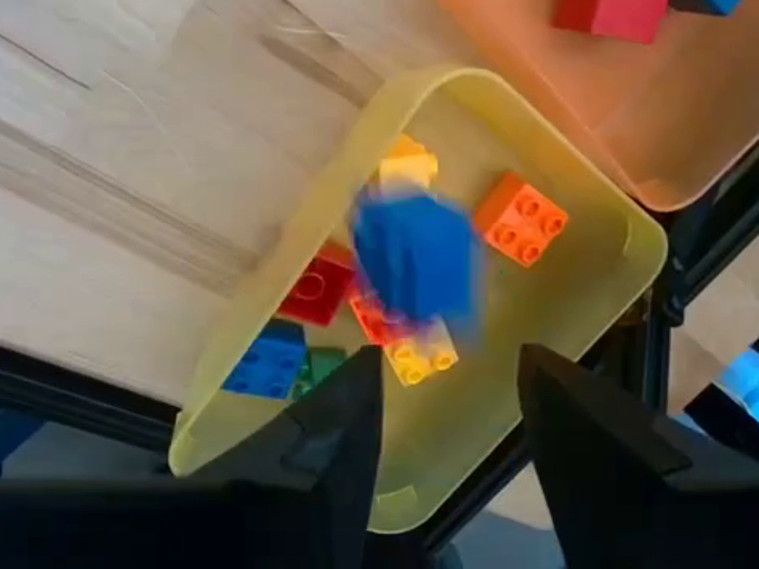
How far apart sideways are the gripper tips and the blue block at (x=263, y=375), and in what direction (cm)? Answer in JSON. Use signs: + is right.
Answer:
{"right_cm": -7.8}
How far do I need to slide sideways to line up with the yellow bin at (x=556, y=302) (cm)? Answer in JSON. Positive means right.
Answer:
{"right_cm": 6.1}
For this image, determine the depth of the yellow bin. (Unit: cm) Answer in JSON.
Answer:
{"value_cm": 25.5}
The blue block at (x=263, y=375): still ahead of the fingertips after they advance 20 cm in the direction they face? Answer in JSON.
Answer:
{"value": false}
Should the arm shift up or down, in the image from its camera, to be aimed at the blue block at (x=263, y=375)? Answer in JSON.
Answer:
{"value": "down"}
